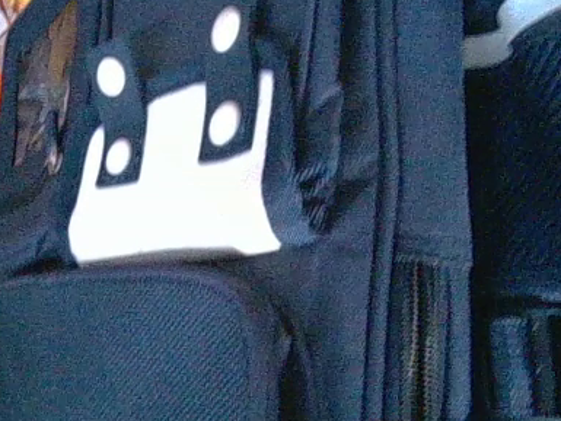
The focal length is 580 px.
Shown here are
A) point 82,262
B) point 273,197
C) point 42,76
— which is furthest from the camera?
point 42,76

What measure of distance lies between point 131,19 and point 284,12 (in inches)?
3.57

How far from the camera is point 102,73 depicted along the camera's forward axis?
0.778ft

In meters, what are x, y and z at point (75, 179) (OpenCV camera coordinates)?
(-0.089, -0.013, 0.245)

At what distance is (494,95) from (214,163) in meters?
0.09

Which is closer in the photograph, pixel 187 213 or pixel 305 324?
pixel 305 324

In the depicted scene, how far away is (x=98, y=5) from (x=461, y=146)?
191mm

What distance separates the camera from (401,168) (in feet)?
0.51

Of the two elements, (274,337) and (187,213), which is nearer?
(274,337)

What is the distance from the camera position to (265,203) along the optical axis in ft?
0.55

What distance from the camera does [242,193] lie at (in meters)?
0.17

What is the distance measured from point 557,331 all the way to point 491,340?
16mm

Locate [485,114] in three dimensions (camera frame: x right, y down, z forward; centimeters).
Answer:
(5.8, -2.7, 17.2)

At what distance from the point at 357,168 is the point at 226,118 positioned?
5.5cm

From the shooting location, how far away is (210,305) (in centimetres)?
17.1

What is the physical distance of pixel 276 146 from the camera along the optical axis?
17.1 centimetres

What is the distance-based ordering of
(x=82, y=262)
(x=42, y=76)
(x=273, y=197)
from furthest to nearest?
1. (x=42, y=76)
2. (x=82, y=262)
3. (x=273, y=197)

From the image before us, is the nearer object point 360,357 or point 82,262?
point 360,357

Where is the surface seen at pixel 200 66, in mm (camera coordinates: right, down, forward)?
(-29, -51, 206)

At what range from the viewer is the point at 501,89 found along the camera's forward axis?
0.17 meters

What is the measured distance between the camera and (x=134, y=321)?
19.3cm

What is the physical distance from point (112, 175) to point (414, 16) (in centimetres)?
12.5

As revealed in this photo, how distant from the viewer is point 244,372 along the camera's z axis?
15.6cm
